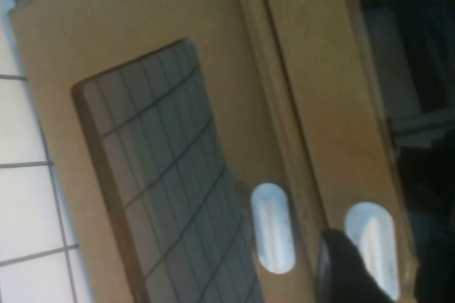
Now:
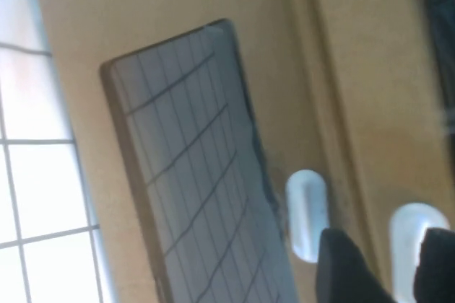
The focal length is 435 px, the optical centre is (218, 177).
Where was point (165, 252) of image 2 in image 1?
[140, 267]
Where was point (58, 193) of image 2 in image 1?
[35, 213]
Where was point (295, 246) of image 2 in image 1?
[261, 257]
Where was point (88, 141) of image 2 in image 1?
[63, 162]
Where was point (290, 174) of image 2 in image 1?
[253, 188]
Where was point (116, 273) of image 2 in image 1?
[96, 290]
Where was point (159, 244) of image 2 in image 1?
[135, 260]
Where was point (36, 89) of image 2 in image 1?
[11, 114]
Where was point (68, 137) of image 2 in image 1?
[44, 159]
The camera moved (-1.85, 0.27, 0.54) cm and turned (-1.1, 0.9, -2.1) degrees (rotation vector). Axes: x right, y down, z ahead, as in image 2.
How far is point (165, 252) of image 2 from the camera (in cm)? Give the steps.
Same point in image 1: (140, 267)
Lens distortion: small
With the camera's turn undone = (140, 267) rotated by (1.1, -0.9, 2.1) degrees = (130, 256)
Shift in x = 130 - 165 = -35 px
Pixels from centre = 130 - 218 = -88 px
Depth = (focal length * move right - pixels from centre * move ahead) / shift = (435 * (-1.85) - (-88) * 0.54) / (-35) = (-804.75 - (-47.52)) / (-35) = -757.23 / (-35) = 21.6 cm
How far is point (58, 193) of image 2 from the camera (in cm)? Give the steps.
Same point in image 1: (35, 213)
Lens distortion: small
With the camera's turn undone = (35, 213) rotated by (1.1, -0.9, 2.1) degrees = (26, 198)
Shift in x = 26 - 58 = -32 px
Pixels from centre = 26 - 218 = -192 px
Depth = (focal length * move right - pixels from centre * move ahead) / shift = (435 * (-1.85) - (-192) * 0.54) / (-32) = (-804.75 - (-103.68)) / (-32) = -701.07 / (-32) = 21.9 cm
